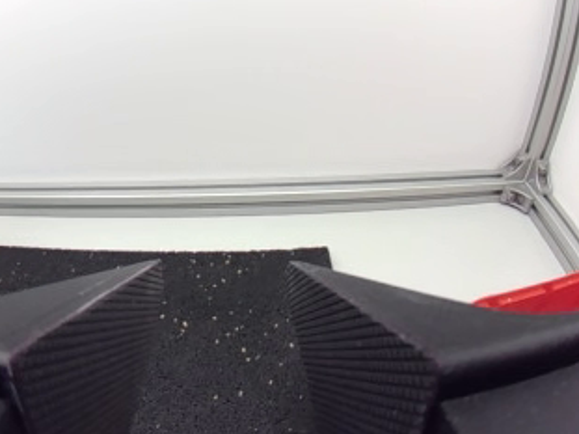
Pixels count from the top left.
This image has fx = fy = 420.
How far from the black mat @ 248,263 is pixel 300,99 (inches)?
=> 8.8 inches.
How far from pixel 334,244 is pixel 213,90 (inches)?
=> 10.3 inches.
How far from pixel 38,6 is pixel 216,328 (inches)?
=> 17.6 inches.
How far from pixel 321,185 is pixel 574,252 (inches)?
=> 15.7 inches.
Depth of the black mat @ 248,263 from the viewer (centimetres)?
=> 52.1 centimetres.
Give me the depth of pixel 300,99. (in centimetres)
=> 54.7 centimetres.
